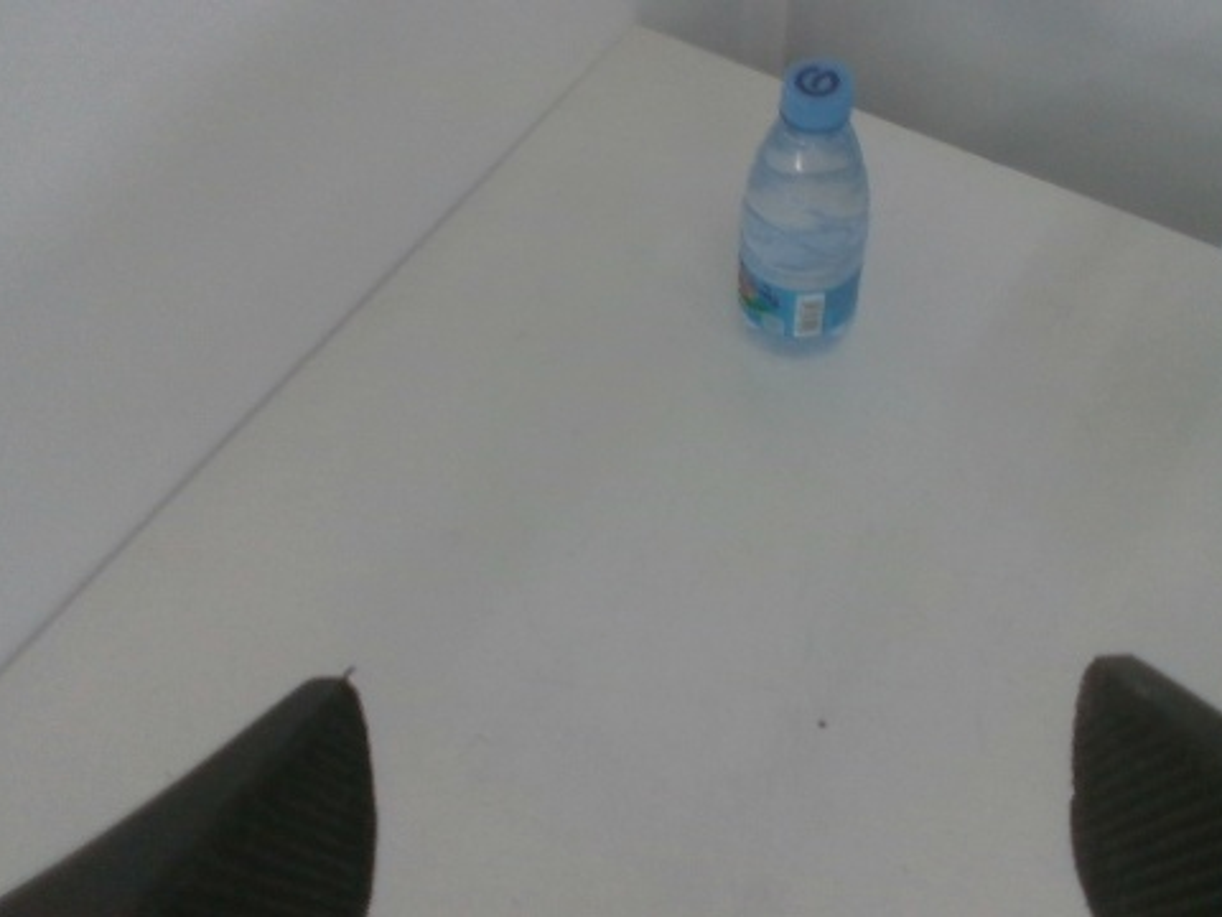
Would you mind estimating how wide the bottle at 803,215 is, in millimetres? 61 mm
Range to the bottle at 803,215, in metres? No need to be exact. 0.53 m
